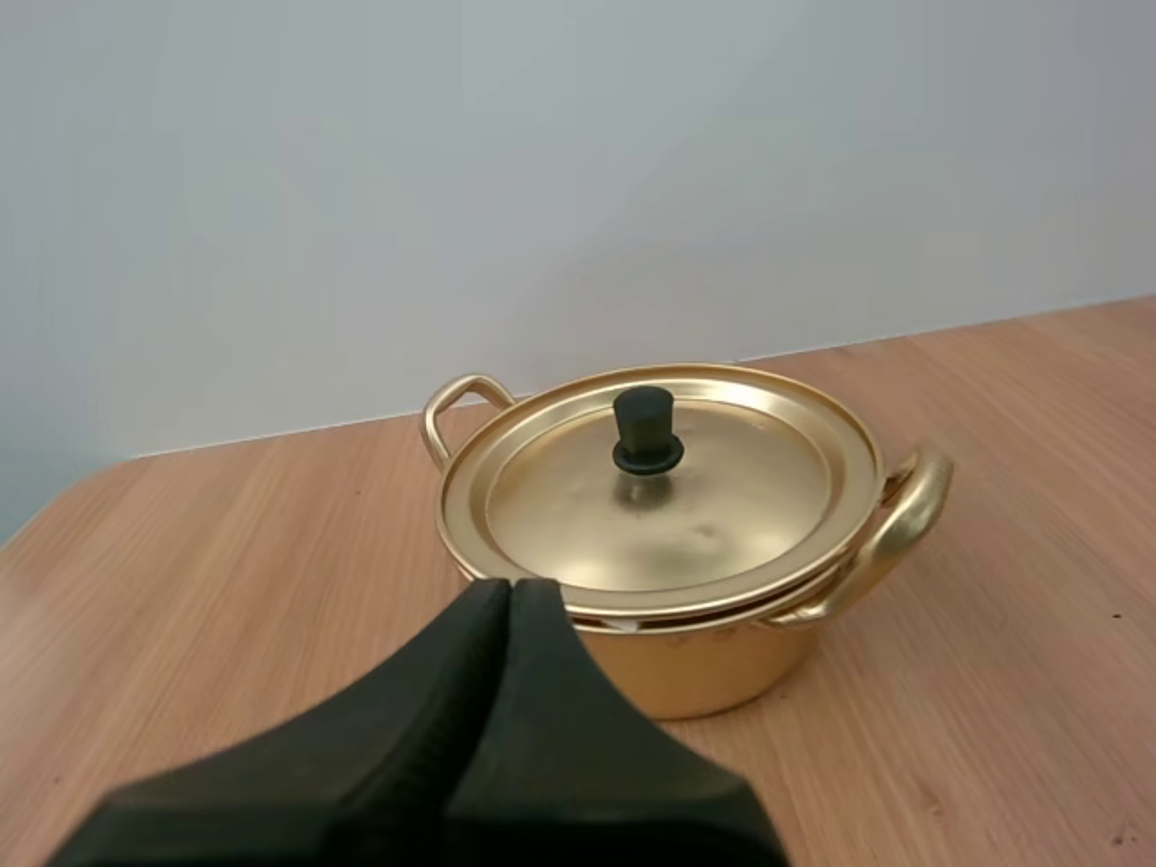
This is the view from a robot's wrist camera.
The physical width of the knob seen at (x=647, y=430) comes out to 1.9 centimeters.
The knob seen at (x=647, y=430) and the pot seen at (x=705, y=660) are 7.9 centimeters apart.
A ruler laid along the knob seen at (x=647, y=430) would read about 3.2 centimeters.
